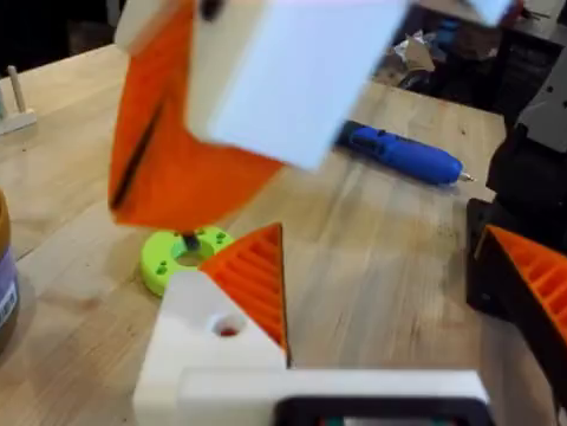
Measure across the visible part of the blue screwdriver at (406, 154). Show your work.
True span ≈ 4.3 cm
Opposite edges: (401, 171), (412, 141)
Span in pixels = sqrt((412 - 401)^2 + (171 - 141)^2) = 32 px
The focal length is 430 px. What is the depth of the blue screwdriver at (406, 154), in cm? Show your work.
Distance = focal length * true span / span in pixels = 430 * 4.3 / 32 = 57.8 cm
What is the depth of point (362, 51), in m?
0.091
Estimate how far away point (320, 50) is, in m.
0.086
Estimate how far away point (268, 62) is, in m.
0.083
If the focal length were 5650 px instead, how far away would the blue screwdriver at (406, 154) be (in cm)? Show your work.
Distance = focal length * true span / span in pixels = 5650 * 4.3 / 32 = 759.2 cm
